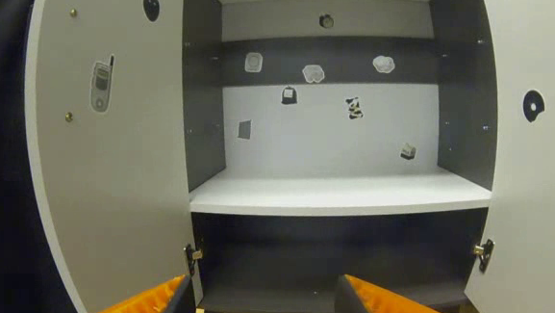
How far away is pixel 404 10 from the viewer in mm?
596

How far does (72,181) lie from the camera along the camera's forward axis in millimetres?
198

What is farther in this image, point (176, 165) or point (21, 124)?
point (21, 124)

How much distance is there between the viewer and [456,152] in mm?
546

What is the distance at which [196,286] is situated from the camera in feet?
1.415

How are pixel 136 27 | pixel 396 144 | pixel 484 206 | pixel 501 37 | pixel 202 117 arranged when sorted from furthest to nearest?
pixel 396 144 → pixel 202 117 → pixel 484 206 → pixel 501 37 → pixel 136 27

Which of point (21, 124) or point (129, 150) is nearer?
point (129, 150)

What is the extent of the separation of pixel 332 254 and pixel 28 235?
74.8cm

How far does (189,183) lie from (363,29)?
20.41 inches

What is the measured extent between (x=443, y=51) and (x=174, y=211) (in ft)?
2.040

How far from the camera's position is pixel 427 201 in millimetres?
402

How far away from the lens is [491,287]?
0.326 m

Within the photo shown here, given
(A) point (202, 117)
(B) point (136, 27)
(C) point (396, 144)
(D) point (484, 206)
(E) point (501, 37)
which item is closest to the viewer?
(B) point (136, 27)

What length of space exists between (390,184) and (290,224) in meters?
0.246

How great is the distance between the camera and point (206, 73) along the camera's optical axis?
548 mm

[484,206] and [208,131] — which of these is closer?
[484,206]

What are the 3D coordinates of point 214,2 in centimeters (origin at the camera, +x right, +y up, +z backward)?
(-13.3, 37.2, -57.0)

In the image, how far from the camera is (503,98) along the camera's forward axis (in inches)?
13.21

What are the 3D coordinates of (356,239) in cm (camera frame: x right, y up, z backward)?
(18.0, -21.3, -66.0)

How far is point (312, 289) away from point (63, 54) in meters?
0.514

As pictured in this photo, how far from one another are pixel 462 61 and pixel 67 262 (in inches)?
25.85

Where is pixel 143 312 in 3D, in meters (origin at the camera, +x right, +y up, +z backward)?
(-0.054, -0.073, -0.103)

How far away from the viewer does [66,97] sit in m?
0.188
